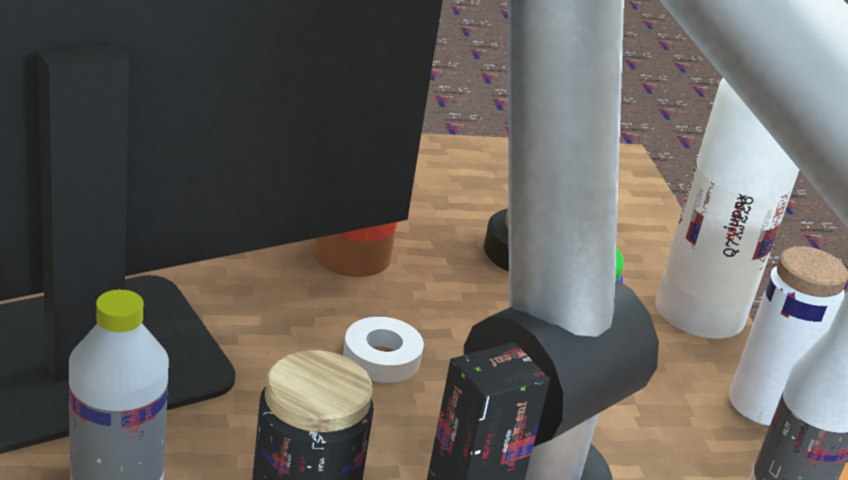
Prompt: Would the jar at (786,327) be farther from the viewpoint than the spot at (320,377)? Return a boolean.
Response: true

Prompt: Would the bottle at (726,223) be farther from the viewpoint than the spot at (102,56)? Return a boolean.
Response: true

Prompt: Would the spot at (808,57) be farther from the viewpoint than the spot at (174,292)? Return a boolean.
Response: false

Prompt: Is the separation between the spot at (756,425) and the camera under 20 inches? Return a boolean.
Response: false

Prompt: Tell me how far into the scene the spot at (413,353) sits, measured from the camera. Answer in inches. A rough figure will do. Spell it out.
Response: forty-one inches

